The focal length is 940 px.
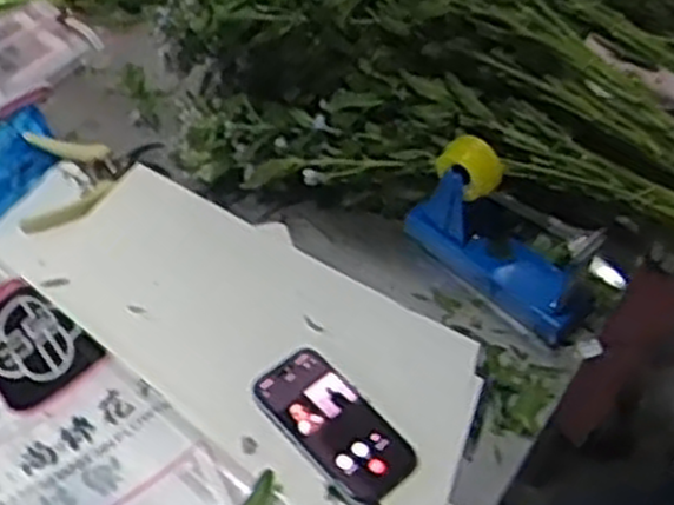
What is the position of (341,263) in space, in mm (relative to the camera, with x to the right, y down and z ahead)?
(4, 10, 907)

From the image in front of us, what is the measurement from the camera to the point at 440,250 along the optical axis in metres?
0.899

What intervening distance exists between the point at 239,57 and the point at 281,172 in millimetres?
118

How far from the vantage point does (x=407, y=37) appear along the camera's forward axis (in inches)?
33.19

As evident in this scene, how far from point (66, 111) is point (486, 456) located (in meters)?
0.604

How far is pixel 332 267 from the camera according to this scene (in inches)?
35.65

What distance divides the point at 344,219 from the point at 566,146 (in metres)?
0.233

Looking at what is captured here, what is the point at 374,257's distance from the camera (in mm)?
909

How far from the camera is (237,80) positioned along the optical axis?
939 millimetres

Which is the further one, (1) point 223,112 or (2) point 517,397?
(1) point 223,112

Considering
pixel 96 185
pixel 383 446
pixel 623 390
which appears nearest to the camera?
pixel 383 446

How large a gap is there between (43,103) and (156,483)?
489 millimetres

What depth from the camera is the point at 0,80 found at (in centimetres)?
104.6

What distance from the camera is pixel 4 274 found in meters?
0.905

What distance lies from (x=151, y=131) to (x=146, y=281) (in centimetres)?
19.3

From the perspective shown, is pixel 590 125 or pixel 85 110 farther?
pixel 85 110

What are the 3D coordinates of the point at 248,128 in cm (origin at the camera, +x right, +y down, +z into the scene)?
(-8.7, -12.1, 91.5)

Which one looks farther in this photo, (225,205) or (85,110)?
(85,110)

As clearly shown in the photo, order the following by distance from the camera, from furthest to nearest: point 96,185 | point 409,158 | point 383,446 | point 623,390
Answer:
1. point 623,390
2. point 96,185
3. point 409,158
4. point 383,446

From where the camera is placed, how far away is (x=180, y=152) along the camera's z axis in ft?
3.144

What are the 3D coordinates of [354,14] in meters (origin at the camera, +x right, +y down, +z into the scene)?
(0.015, -0.214, 0.842)

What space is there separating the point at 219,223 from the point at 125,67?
29.3 cm

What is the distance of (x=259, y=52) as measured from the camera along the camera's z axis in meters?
0.905
